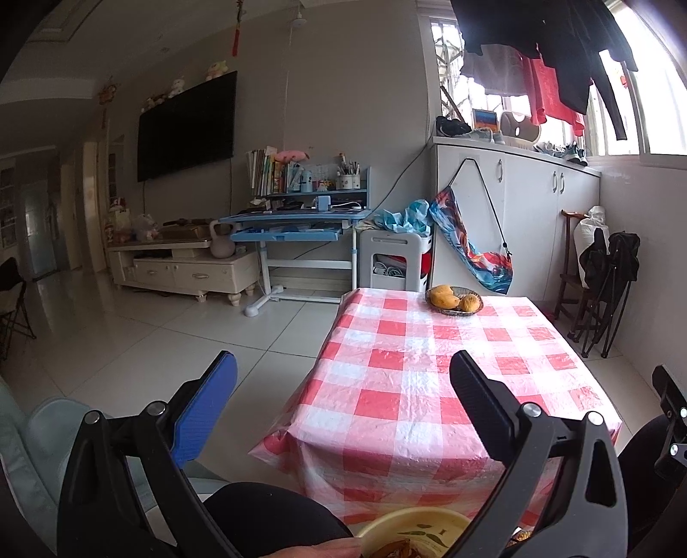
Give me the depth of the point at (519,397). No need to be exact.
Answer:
0.3 m
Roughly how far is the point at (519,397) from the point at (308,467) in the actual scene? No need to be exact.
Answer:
0.3 m
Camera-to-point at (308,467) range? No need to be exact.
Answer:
0.3 m
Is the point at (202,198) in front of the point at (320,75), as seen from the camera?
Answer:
no
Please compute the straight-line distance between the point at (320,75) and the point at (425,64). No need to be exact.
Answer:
0.7 m
